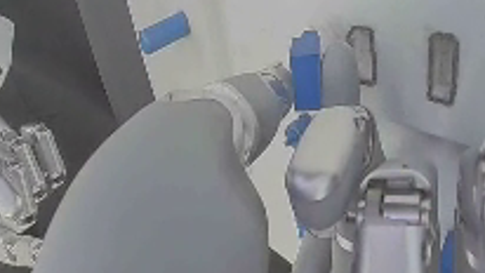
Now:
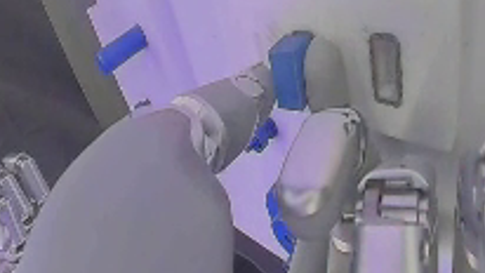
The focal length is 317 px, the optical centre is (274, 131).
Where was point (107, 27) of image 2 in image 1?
[144, 13]
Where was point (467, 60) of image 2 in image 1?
out of view
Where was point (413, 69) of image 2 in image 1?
[467, 70]
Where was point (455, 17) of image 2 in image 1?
out of view
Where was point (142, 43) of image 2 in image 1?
[184, 30]
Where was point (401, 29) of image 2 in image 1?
[461, 30]
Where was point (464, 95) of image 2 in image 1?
out of view
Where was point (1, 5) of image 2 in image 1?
out of view
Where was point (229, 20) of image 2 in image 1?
[284, 12]
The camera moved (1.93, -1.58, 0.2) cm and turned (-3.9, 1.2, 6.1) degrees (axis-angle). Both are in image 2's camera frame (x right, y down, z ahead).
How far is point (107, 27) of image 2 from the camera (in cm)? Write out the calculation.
Match in image 1: (144, 13)
Lens distortion: too large to triangulate
Estimated depth ≈ 27.9 cm
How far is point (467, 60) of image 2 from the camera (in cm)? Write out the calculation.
Match in image 1: out of view, so can't triangulate
Estimated depth ≈ 9.5 cm
